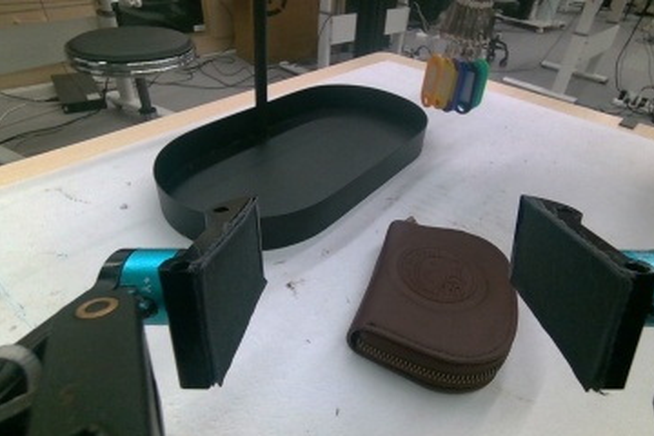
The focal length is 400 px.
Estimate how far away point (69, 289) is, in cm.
24.0
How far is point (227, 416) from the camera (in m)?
0.188
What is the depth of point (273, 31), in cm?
246.0
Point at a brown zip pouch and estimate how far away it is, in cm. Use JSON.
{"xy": [436, 318], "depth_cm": 21.2}
